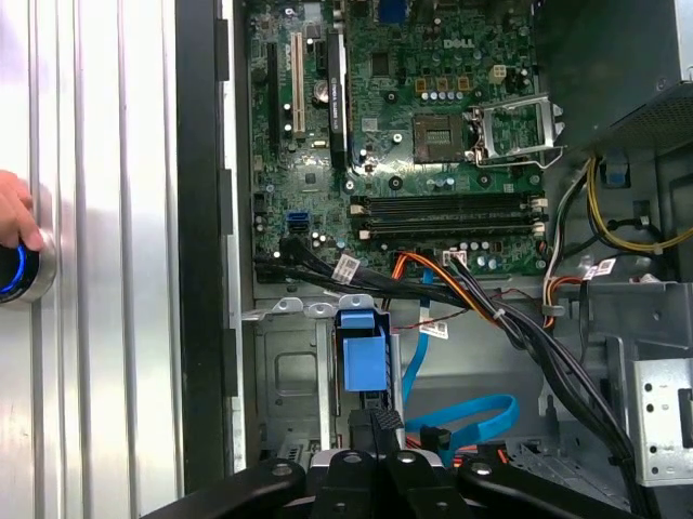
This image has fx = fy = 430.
Question: Straight-line distance, pixel [433, 25] to pixel [132, 177]? (in millimeters)
Answer: 296 millimetres

Question: Straight-line distance, pixel [390, 127] to pixel [295, 285]? (in millimeters)
Answer: 157 millimetres

Question: Straight-line distance, pixel [402, 44] to pixel [456, 68]? (in millimeters)
Answer: 51 millimetres

Question: distance from camera to pixel [433, 25]? (in millimeters)
Answer: 370 millimetres

Question: Compute the depth of pixel [456, 68] in camera coordinates. (in millimeters)
Answer: 368 millimetres

Question: Estimate the distance between the camera and pixel [402, 44]. (in millimeters)
Answer: 369 millimetres

